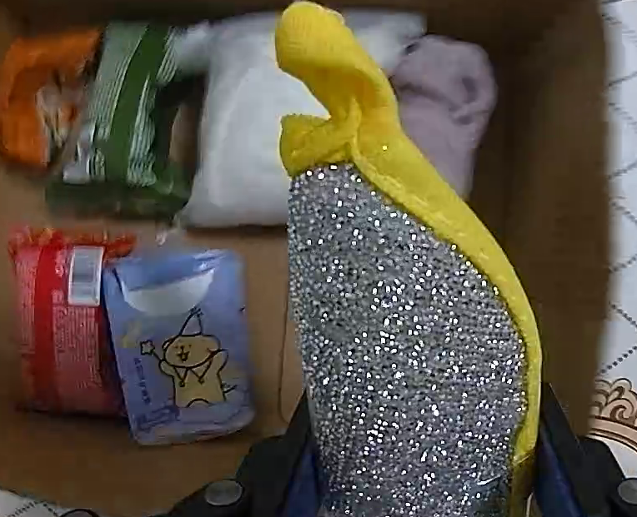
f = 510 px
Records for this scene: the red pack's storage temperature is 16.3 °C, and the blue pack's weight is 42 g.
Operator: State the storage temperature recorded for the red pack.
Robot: 16.3 °C
Operator: How much distance lies between the spot at pixel (46, 477) and the orange pack at (33, 104), point to point? Use centimetres. Leave out the unit.
Robot: 19.1
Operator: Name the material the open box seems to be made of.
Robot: Brown cardboard
Operator: Give the depth of the open cardboard box at (554, 95) relative to the camera. Use centimetres. Leave out the unit.
Robot: 23.2
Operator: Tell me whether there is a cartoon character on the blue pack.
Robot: Yes, the blue pack has a cartoon character on it.
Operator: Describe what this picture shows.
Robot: A gripper holds a sparkly silver item with yellow fabric trim above an open box containing several colourful packs, a white bundle and a mauve cloth-like item.
